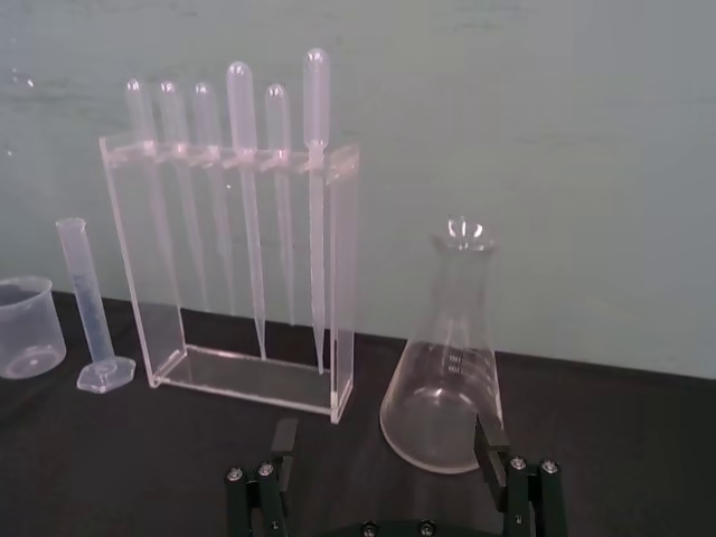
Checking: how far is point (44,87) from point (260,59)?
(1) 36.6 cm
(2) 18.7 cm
(1)
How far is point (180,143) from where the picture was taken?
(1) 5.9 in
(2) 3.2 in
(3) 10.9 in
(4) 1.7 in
(3)
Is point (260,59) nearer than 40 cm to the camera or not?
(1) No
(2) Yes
(1)
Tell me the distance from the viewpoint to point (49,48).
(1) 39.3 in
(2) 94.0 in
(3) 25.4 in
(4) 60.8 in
(3)
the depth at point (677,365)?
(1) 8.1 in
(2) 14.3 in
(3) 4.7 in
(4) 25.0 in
(4)
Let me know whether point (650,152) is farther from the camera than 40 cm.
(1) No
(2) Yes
(2)
